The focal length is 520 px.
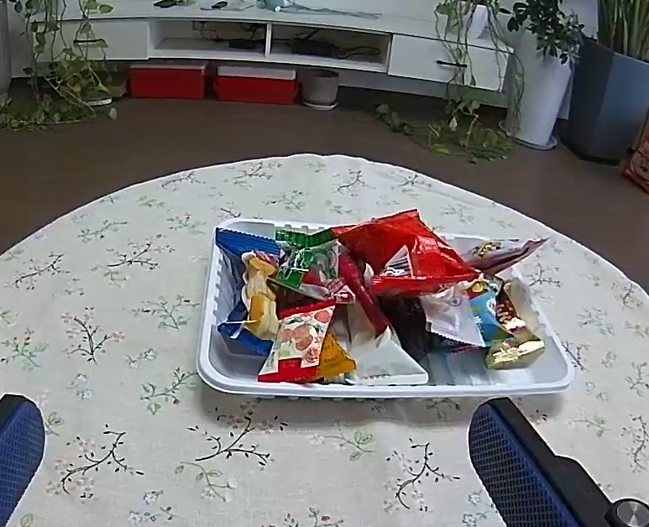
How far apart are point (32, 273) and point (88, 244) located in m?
0.069

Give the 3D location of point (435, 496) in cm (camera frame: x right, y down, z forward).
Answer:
(8.1, 16.0, 33.1)

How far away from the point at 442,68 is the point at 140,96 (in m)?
1.311

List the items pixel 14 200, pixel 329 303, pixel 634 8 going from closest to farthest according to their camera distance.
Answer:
pixel 329 303, pixel 14 200, pixel 634 8

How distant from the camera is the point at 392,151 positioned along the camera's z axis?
77.53 inches

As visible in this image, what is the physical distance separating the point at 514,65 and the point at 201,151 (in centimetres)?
140.3

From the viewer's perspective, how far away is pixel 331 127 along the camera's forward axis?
2065 millimetres

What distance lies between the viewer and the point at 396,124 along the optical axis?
2.133m

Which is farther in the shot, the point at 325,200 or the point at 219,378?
the point at 325,200

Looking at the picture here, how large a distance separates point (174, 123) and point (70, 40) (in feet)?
1.881

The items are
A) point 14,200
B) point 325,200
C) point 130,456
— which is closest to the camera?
point 130,456

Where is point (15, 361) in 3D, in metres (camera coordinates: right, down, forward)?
(-0.248, 0.082, 0.364)

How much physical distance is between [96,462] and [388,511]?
0.653ft

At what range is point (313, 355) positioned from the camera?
1.191 feet

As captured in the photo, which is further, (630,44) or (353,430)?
(630,44)

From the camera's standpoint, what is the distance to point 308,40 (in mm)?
2147

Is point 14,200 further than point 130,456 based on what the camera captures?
Yes

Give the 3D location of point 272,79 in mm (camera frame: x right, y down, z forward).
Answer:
(-211, -793, 2140)

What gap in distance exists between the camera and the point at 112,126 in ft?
6.138

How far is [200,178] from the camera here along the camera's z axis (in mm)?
634

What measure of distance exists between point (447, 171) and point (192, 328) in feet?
5.331

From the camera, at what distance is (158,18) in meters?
1.847

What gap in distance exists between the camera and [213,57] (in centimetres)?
202.2
